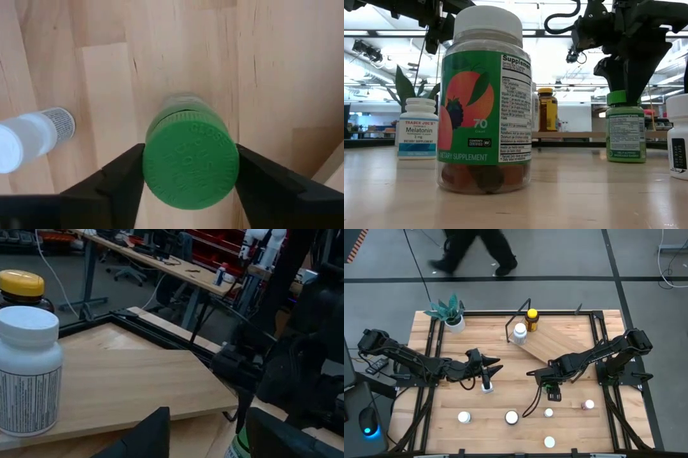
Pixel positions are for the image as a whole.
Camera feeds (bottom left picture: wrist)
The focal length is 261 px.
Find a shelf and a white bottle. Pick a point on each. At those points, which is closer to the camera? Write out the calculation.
Shelf: pixel (106, 381), depth ~ 41.1 cm
White bottle: pixel (26, 369), depth ~ 23.8 cm
Depths: 23.8 < 41.1
Answer: white bottle
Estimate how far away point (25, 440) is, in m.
0.282
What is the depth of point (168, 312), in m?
3.072
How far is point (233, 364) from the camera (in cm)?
31.4
